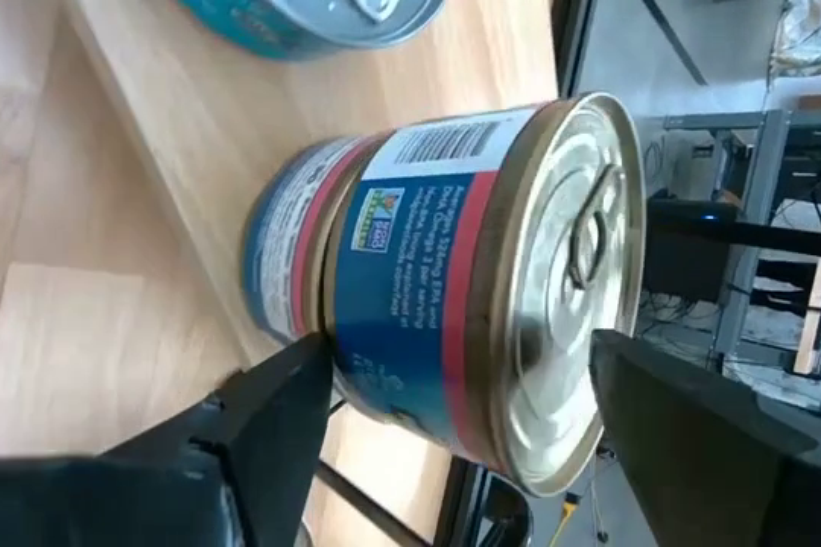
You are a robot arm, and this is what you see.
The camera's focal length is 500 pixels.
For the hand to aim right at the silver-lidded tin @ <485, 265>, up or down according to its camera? up
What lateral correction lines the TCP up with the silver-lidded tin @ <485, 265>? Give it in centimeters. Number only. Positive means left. -0.4
